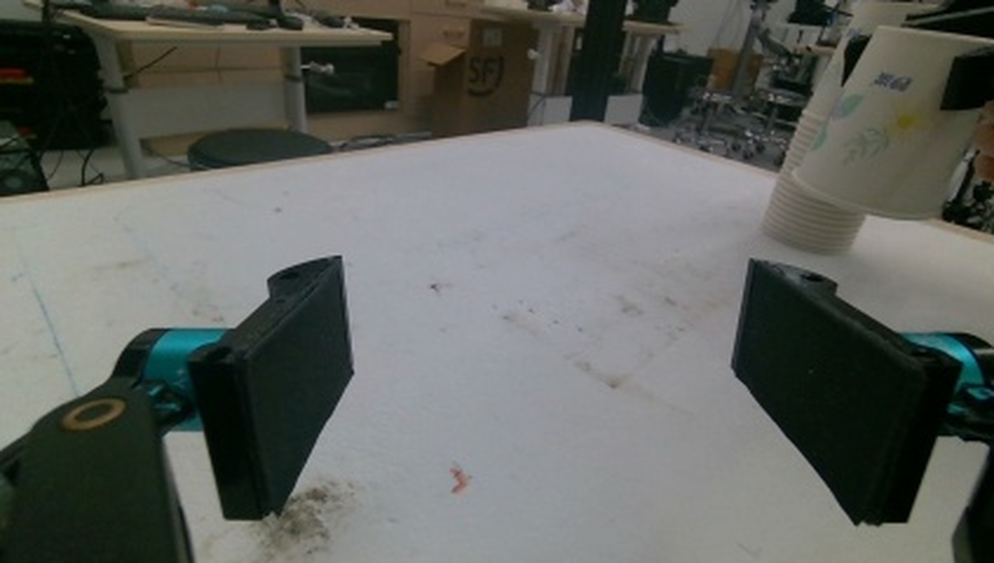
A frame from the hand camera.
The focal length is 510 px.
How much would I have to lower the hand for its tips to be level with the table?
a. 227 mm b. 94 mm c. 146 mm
b
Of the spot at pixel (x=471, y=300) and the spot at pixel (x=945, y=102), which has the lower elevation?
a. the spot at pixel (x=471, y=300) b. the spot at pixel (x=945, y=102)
a
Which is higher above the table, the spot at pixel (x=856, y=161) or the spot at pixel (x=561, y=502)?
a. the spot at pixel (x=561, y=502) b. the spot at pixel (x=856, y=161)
b
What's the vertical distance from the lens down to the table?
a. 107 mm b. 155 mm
b
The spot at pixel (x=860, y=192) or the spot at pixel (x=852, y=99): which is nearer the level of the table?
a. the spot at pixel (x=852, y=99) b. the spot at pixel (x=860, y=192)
b
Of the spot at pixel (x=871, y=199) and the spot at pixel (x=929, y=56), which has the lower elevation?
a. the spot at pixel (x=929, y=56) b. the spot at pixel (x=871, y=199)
b
